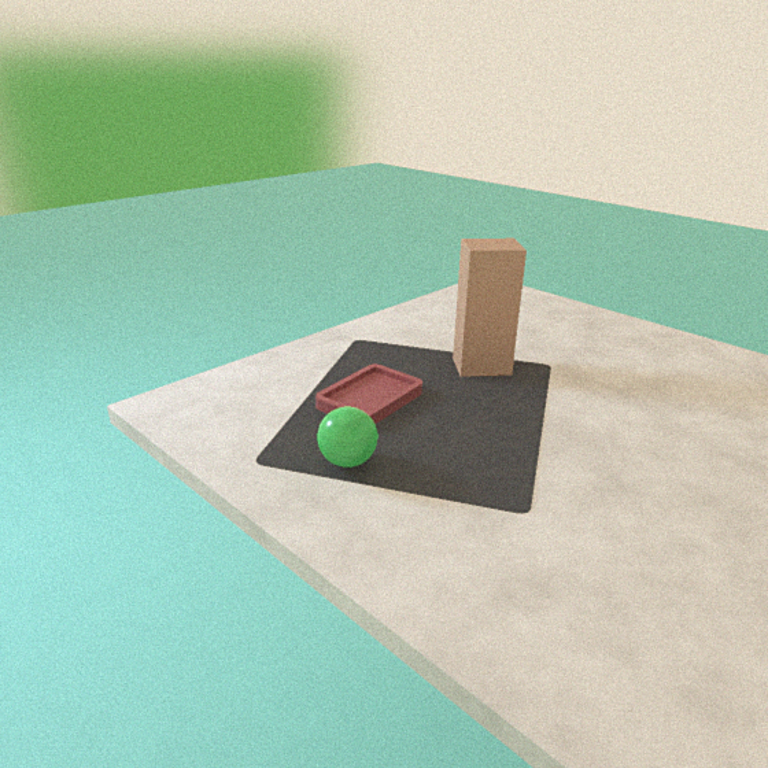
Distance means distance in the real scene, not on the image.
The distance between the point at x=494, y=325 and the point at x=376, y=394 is 19.2 centimetres.
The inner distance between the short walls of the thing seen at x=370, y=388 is 11.2 centimetres.
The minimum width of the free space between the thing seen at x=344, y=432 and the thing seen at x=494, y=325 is 23.3 centimetres.
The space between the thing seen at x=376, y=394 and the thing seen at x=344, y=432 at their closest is 4.5 centimetres.
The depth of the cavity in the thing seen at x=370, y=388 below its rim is 0.9 centimetres.
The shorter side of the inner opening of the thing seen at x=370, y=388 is 7.4 centimetres.
